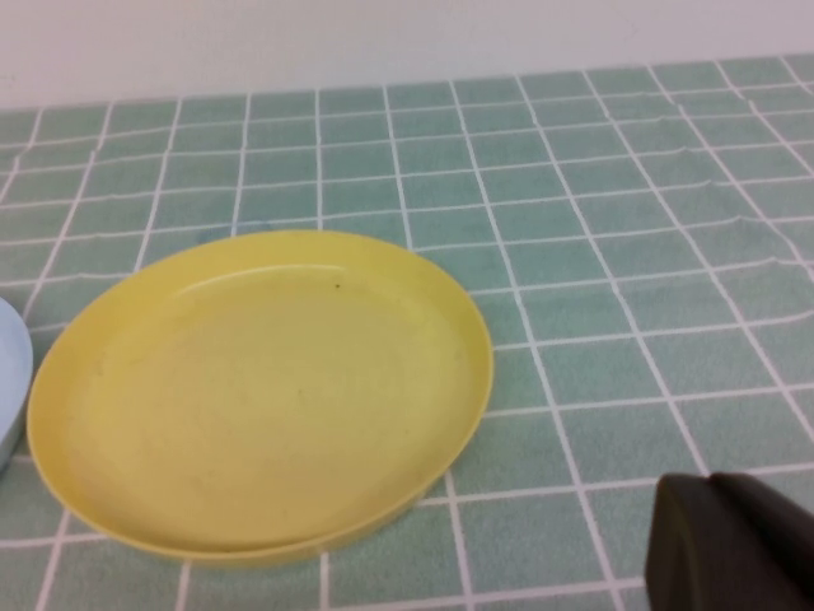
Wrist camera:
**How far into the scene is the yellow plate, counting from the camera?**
I'd say 33.1 centimeters.

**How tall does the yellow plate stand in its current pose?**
Its top is 1.8 centimeters up.

